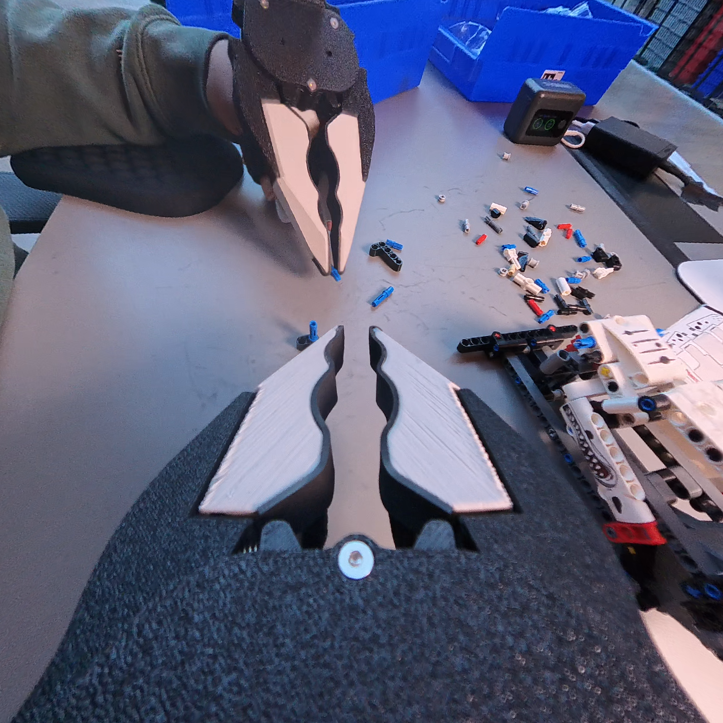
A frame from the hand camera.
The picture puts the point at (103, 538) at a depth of 144 mm.
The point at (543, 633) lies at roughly 44 mm from the camera.
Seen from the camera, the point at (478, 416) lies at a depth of 86 mm.
